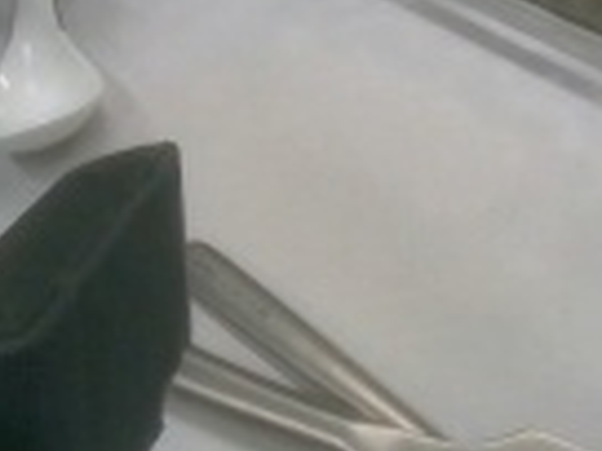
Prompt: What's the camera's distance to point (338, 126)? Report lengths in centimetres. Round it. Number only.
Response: 29

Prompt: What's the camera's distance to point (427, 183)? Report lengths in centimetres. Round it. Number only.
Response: 26

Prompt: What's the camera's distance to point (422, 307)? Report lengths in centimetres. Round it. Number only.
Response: 24

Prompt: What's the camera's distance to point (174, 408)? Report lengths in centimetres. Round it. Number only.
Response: 23

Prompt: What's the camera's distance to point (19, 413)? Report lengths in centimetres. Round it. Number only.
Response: 7

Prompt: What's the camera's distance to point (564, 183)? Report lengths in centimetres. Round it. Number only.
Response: 25

